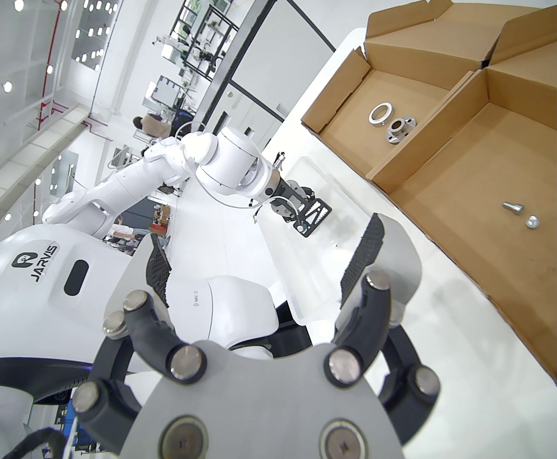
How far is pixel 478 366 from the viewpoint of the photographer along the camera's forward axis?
0.218 m

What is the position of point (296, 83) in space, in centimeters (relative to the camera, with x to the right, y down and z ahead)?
(14.2, -63.5, 92.6)

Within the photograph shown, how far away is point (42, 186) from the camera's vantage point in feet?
15.850

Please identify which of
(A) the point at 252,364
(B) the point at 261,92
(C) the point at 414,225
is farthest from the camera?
(B) the point at 261,92

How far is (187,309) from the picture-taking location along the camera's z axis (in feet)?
1.488

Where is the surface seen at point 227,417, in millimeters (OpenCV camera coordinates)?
(-9, 47, 48)

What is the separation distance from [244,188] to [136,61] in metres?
5.991

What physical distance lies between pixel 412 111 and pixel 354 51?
9.29 inches

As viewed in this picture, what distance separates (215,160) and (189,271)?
10.415 feet

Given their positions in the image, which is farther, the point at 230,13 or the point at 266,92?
the point at 230,13

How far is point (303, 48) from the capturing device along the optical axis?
2.747 feet

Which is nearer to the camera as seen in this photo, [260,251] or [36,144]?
[260,251]

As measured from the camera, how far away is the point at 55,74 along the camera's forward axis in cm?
436.4

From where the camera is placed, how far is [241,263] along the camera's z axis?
2.116 meters

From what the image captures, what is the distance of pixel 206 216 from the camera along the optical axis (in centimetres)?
337.9

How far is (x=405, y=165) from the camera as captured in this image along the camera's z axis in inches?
13.19

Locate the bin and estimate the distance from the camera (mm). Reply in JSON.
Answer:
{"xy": [313, 173], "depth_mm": 522}

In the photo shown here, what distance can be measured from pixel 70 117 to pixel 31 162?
1559 mm
